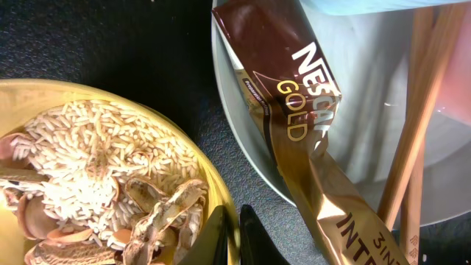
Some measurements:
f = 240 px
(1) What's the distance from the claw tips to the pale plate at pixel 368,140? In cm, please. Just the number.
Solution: 8.7
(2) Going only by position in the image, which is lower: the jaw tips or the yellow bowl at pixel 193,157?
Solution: the jaw tips
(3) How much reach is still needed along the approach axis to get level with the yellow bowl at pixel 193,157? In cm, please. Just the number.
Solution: 2.5
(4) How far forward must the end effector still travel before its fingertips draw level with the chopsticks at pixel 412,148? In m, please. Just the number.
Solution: 0.020
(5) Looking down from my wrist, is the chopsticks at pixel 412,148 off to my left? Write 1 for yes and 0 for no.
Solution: 0
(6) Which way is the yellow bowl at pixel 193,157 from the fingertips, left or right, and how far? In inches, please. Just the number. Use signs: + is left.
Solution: +0.8
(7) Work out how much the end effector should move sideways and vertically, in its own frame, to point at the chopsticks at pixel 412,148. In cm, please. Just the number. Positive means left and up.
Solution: -7.9, +2.0
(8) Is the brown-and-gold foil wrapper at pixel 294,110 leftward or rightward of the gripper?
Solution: right
